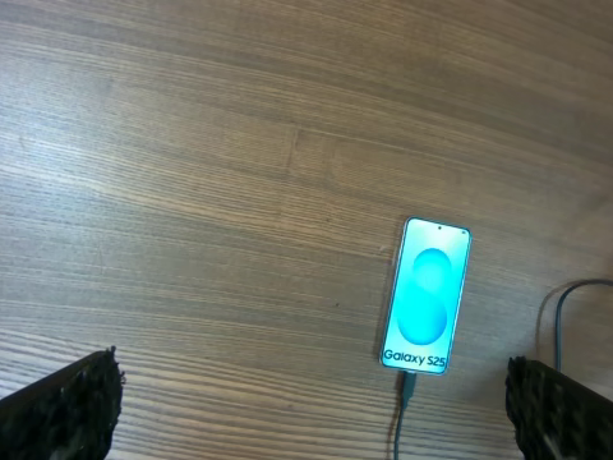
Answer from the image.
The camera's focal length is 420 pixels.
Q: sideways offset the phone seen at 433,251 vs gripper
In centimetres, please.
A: Right: 10.8 cm
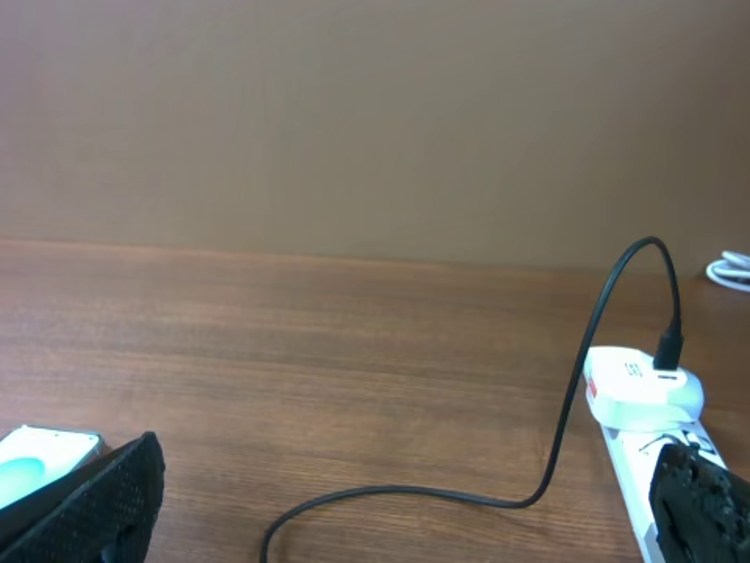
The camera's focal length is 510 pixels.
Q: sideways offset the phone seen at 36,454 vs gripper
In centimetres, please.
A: Left: 24.4 cm
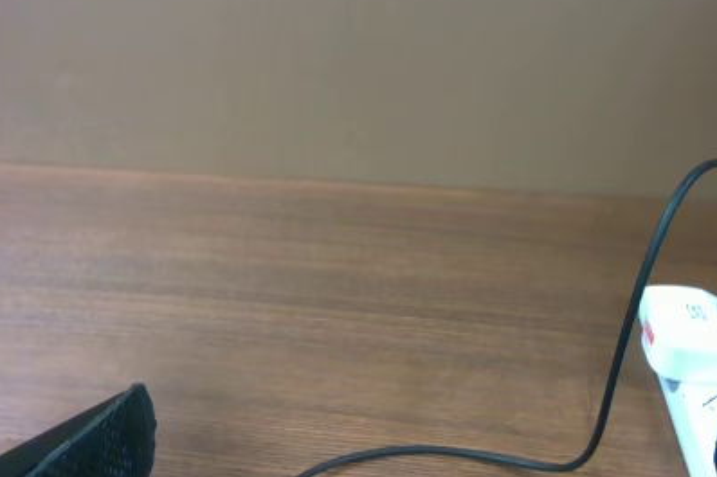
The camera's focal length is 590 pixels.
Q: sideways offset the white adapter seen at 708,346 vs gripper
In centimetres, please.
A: Right: 15.1 cm
